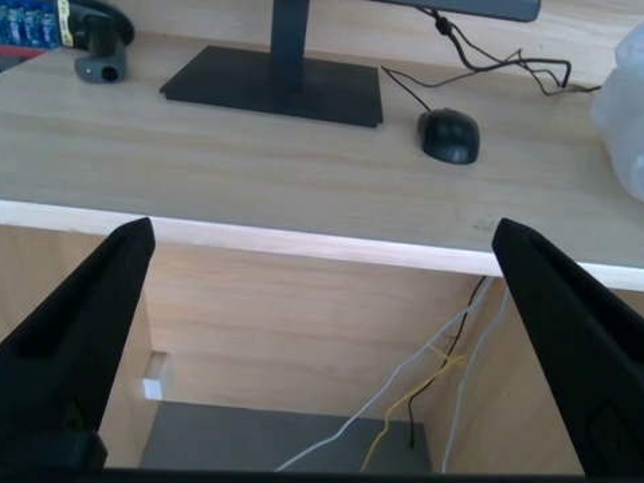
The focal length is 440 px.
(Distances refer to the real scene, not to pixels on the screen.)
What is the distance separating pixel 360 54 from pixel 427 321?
22.23 inches

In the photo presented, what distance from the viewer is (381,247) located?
29.7cm

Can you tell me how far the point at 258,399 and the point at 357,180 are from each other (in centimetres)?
91.8

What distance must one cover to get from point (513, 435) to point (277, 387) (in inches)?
21.42

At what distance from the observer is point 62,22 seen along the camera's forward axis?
21.47 inches

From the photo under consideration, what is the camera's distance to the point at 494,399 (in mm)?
874

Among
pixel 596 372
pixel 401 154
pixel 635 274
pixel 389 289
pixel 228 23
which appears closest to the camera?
pixel 596 372

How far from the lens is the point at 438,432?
109.1cm

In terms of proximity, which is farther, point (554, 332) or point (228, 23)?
point (228, 23)

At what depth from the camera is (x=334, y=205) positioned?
326 mm

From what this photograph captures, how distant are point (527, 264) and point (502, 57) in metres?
0.707

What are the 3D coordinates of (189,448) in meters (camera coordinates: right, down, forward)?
(-0.320, 0.501, 1.037)

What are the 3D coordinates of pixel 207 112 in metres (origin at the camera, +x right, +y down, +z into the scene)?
(-0.115, -0.129, 0.437)

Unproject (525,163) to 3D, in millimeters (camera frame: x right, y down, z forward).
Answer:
(192, -74, 435)

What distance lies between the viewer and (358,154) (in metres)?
0.399

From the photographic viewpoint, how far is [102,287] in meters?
0.094

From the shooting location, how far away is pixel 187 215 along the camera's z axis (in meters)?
0.295

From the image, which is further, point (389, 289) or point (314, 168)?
point (389, 289)

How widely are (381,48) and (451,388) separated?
0.750 m

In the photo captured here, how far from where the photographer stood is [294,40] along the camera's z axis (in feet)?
1.648

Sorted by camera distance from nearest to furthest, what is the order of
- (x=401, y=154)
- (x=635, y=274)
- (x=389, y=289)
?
(x=635, y=274)
(x=401, y=154)
(x=389, y=289)

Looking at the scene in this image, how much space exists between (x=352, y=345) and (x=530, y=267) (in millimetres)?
929

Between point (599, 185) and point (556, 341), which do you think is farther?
point (599, 185)
